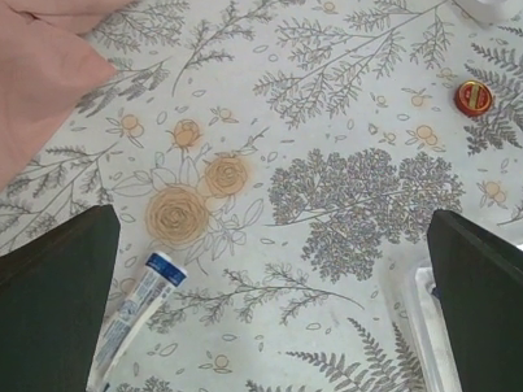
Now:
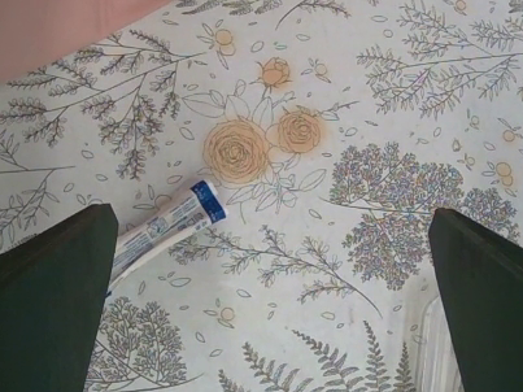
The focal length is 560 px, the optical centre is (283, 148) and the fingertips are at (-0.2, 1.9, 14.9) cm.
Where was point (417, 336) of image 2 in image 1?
[402, 312]
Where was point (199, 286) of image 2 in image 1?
[187, 347]
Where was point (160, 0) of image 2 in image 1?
[62, 114]
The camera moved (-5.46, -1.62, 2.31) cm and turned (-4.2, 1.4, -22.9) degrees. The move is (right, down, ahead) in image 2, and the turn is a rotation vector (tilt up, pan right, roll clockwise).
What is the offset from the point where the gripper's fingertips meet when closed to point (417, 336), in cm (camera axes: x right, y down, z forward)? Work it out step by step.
In image 1: (402, 312)
Lens distortion: small
With the camera's turn undone = (402, 312) rotated by (4.2, -1.4, 22.9) degrees = (323, 298)
Disparity in x = 323 - 417 = -94 px
Pixels from centre = 323 - 283 = 40 px
Depth = (focal length * move right - pixels from centre * move ahead) / disparity = (560 * (-5.46) - 40 * 2.31) / (-94) = (-3057.6 - 92.4) / (-94) = -3150 / (-94) = 33.5 cm
Right of the camera = (x - centre x) * depth / focal length = (417 - 283) * 33.5 / 560 = 8.0 cm
Down from the camera = (y - centre y) * depth / focal length = (336 - 148) * 33.5 / 560 = 11.2 cm
Offset = (right, down, depth) - fingertips = (8.0, 11.2, 33.5) - (-0.2, 1.9, 14.9) = (8.2, 9.3, 18.6) cm
Between the fingers? no
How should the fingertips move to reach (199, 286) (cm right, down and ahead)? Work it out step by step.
In image 1: (187, 347)
Lens distortion: small
With the camera's turn undone = (187, 347) rotated by (4.2, -1.4, 22.9) degrees = (114, 250)
Disparity in x = 114 - 199 = -85 px
Pixels from centre = 114 - 283 = -169 px
Depth = (focal length * move right - pixels from centre * move ahead) / disparity = (560 * (-5.46) - (-169) * 2.31) / (-85) = (-3057.6 - (-390.39)) / (-85) = -2667.21 / (-85) = 31.4 cm
Right of the camera = (x - centre x) * depth / focal length = (199 - 283) * 31.4 / 560 = -4.7 cm
Down from the camera = (y - centre y) * depth / focal length = (286 - 148) * 31.4 / 560 = 7.7 cm
Offset = (right, down, depth) - fingertips = (-4.7, 7.7, 31.4) - (-0.2, 1.9, 14.9) = (-4.5, 5.8, 16.5) cm
Between the fingers? no
